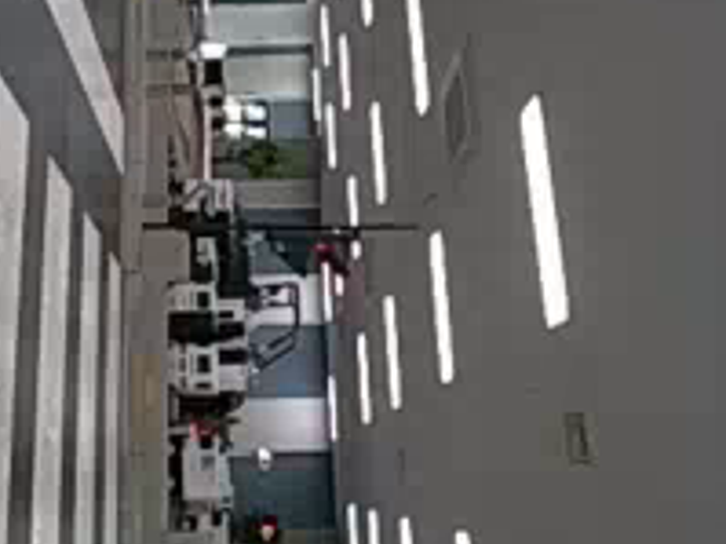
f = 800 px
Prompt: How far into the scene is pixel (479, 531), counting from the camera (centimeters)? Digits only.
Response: 597.0

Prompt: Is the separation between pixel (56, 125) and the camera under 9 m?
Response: yes

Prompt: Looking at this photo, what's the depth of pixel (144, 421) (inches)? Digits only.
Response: 273.3

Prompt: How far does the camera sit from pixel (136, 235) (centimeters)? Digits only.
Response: 651.6

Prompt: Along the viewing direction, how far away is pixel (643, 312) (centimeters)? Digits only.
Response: 353.1

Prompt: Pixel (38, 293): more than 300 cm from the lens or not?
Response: yes

